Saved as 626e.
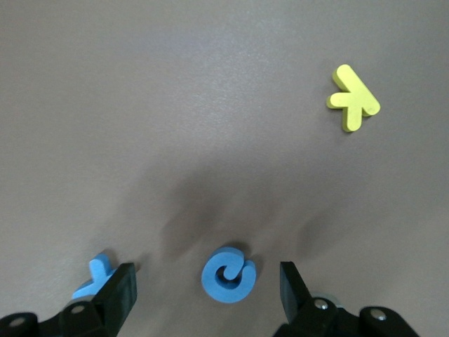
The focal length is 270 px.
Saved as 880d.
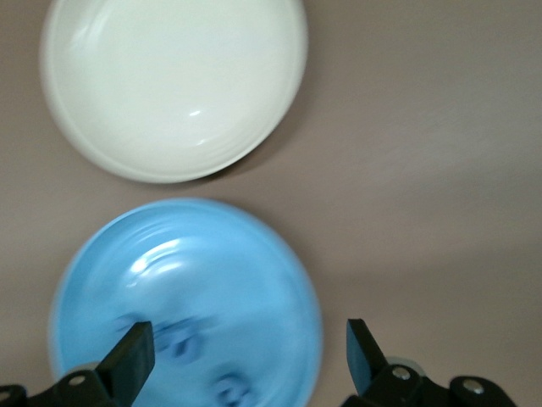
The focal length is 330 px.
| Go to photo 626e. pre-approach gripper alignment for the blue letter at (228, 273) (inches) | right 0.5 / down 0.1 |
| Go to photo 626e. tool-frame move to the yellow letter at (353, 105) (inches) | right 3.2 / up 3.8 / back 0.1 |
